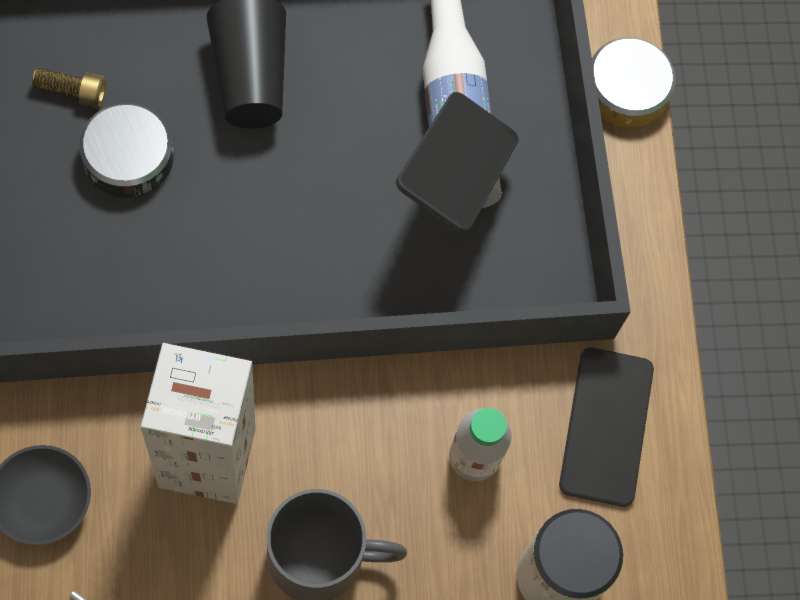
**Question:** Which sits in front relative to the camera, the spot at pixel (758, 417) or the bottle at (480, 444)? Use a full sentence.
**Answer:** Of the bottle at (480, 444) and the spot at pixel (758, 417), the one nearer the lens is the bottle at (480, 444).

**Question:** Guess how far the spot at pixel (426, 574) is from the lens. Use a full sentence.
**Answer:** The depth of the spot at pixel (426, 574) is 4.7 feet.

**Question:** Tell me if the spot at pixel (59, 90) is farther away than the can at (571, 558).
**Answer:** Yes.

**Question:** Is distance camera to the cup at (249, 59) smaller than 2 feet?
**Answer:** No.

